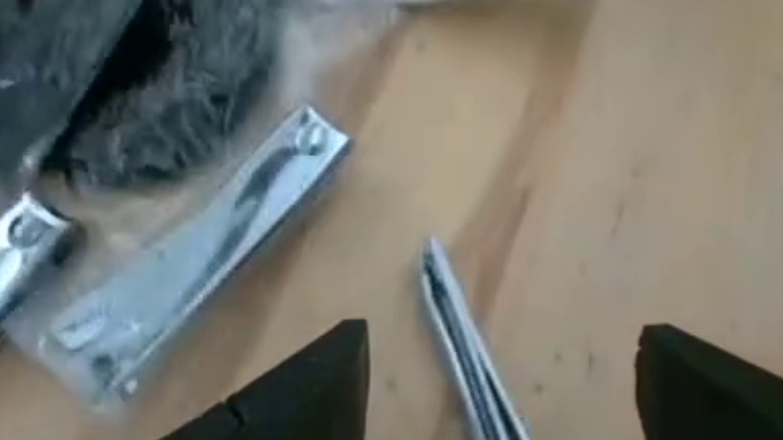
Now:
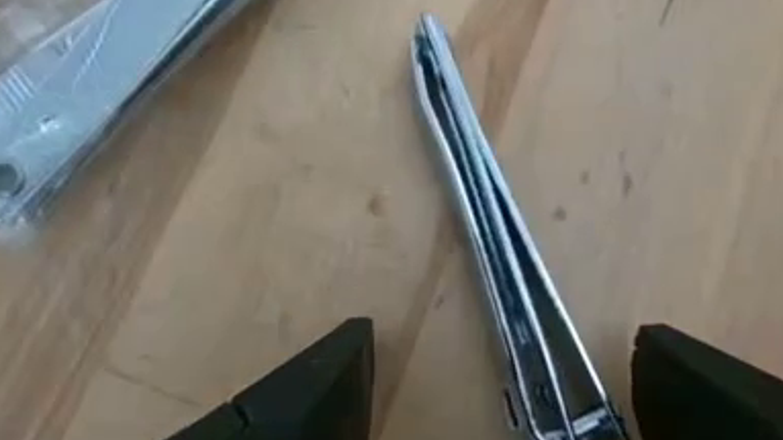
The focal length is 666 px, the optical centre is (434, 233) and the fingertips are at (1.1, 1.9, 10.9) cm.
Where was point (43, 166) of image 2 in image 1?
[134, 356]
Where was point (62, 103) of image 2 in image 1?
[150, 305]
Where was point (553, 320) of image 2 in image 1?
out of view
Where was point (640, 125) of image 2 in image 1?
[600, 315]
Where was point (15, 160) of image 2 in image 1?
[112, 351]
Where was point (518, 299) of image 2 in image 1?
out of view
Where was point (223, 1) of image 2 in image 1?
[274, 228]
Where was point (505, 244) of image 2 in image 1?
[494, 415]
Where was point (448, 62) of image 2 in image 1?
[447, 272]
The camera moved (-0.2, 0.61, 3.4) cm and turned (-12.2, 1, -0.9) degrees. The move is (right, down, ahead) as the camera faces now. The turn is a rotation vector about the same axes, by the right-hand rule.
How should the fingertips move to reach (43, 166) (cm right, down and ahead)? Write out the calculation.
Match in image 1: (134, 356)
Lens distortion: small
Without the rotation = (134, 356) rotated by (12.2, -1, 0.9) degrees = (124, 208)
Shift in x = 124 − 43 = 81 px
Pixels from centre = 124 − 434 = -310 px
Depth = (focal length × move right − pixels from centre × move ahead) / shift = (666 × (-0.2) − (-310) × 3.4) / 81 = (-133.2 − (-1054)) / 81 = 920.8 / 81 = 11.4 cm
Right of the camera = (x − centre x) × depth / focal length = (43 − 434) × 11.4 / 666 = -6.7 cm
Down from the camera = (y − centre y) × depth / focal length = (166 − 233) × 11.4 / 666 = -1.1 cm
From the fingertips = (right, down, depth) − fingertips = (-6.7, -1.1, 11.4) − (1.1, 1.9, 10.9) = (-7.8, -3.0, 0.5) cm
Between the fingers? no
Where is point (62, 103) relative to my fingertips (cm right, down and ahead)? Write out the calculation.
Match in image 1: (150, 305)
Lens distortion: small
Without the rotation = (150, 305) rotated by (12.2, -1, 0.9) degrees = (136, 158)
Shift in x = 136 − 62 = 74 px
Pixels from centre = 136 − 434 = -298 px
Depth = (focal length × move right − pixels from centre × move ahead) / shift = (666 × (-0.2) − (-298) × 3.4) / 74 = (-133.2 − (-1013.2)) / 74 = 880 / 74 = 11.9 cm
Right of the camera = (x − centre x) × depth / focal length = (62 − 434) × 11.9 / 666 = -6.6 cm
Down from the camera = (y − centre y) × depth / focal length = (103 − 233) × 11.9 / 666 = -2.3 cm
From the fingertips = (right, down, depth) − fingertips = (-6.6, -2.3, 11.9) − (1.1, 1.9, 10.9) = (-7.7, -4.2, 1.0) cm
Between the fingers? no
